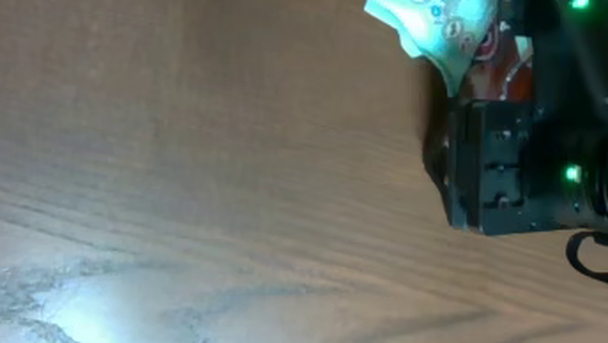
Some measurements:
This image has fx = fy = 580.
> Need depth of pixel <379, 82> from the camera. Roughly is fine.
37 cm
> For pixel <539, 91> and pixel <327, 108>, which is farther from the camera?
Pixel <327, 108>
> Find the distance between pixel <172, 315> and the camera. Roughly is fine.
35 cm
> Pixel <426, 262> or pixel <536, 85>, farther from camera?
Pixel <426, 262>
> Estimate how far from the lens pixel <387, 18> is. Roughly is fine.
34 cm
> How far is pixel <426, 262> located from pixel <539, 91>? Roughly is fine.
15 cm
